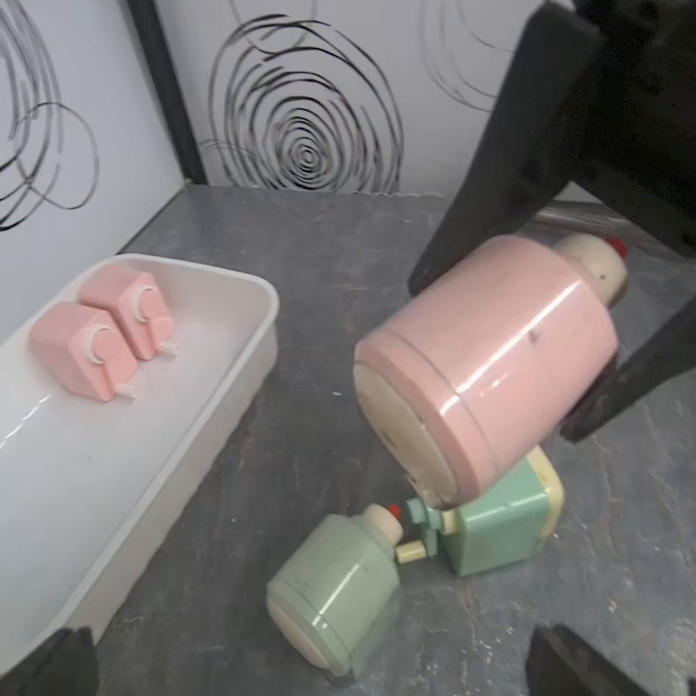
Operator: With the pink pencil sharpener near [473, 372] as the goal, is the required motion of the green sharpener near [333, 593] to the left or to the right in the image?
Robot: right
Operator: Using the pink pencil sharpener near [473, 372] as the baseline, is the green sharpener near [333, 593] closer to the camera or farther from it?
Robot: farther
